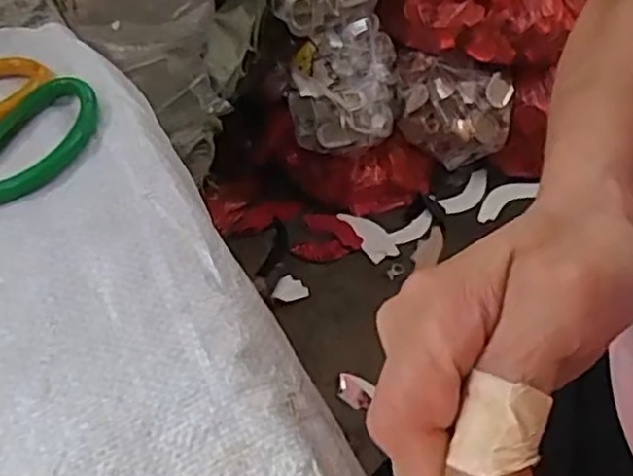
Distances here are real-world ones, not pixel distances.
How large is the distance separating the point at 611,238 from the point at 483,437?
0.06m

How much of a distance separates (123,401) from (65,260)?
78 mm

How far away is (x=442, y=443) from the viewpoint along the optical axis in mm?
177

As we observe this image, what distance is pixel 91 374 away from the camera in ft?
0.98

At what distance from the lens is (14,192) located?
1.163 feet

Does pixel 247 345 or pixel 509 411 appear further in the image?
pixel 247 345

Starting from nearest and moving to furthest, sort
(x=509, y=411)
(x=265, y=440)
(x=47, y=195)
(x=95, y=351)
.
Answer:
(x=509, y=411) → (x=265, y=440) → (x=95, y=351) → (x=47, y=195)

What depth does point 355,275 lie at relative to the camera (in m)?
1.13

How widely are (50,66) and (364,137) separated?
0.73 metres

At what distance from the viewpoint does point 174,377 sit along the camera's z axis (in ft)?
0.95

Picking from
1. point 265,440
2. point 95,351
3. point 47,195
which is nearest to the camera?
point 265,440

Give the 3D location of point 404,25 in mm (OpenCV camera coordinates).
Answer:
(145, -347, 1107)

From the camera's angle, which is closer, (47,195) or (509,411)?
(509,411)

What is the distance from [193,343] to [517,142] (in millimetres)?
975

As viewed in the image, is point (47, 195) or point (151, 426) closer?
point (151, 426)

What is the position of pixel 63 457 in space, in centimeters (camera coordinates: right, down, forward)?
(-9.2, 8.0, 28.0)

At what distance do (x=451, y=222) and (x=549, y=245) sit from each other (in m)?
1.01

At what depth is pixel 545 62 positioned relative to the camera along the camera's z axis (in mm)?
1088

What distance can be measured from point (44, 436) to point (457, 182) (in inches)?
39.41

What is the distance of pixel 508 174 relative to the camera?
121.4cm

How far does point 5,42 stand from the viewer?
0.42 meters

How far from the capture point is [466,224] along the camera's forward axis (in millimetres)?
1174

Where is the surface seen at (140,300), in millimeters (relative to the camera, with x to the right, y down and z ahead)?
(-74, 26, 316)
